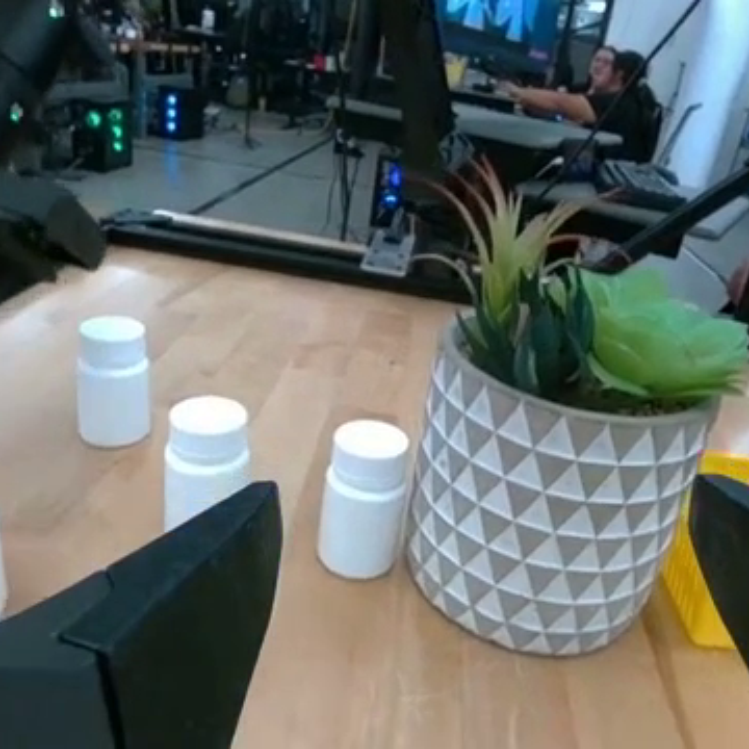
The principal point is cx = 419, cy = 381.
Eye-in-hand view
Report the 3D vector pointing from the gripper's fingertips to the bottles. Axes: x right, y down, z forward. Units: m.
(-0.106, 0.016, 0.197)

